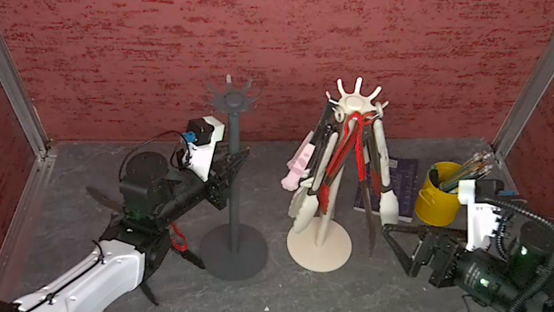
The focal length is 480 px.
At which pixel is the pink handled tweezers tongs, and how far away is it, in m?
(298, 163), 0.796 m
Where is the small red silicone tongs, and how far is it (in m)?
(356, 119), 0.703 m
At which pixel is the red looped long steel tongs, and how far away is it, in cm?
(359, 119), 70.9 cm
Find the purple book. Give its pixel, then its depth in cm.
(406, 171), 116.7 cm
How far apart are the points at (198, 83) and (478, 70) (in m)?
0.637
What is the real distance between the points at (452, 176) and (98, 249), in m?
0.755
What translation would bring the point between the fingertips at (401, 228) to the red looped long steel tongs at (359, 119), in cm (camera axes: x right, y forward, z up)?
-5.7, 1.8, 15.8
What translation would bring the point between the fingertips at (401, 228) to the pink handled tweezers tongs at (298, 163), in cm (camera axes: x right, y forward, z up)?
-13.8, 10.5, 9.9
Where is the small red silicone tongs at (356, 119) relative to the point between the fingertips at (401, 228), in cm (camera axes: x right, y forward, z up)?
-6.2, 1.1, 15.7
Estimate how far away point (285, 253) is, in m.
1.033
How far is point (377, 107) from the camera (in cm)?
72.8
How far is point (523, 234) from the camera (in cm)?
52.1
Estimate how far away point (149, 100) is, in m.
1.159
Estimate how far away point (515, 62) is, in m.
1.078
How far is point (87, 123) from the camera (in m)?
1.212
